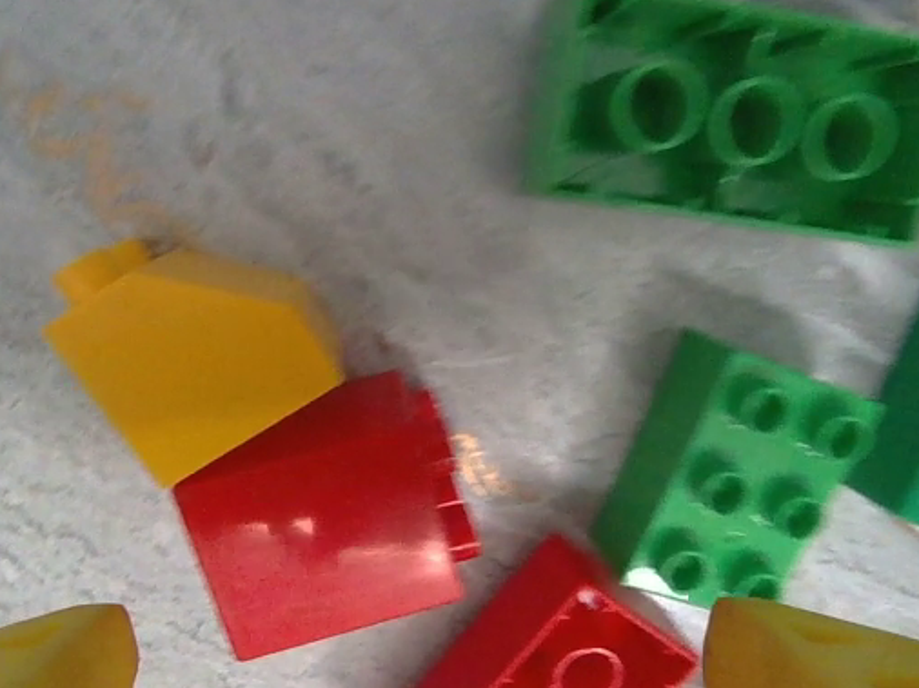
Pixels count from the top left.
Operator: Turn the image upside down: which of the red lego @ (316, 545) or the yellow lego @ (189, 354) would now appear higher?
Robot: the red lego
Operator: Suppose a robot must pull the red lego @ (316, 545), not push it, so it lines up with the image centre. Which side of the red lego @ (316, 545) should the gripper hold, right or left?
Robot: right
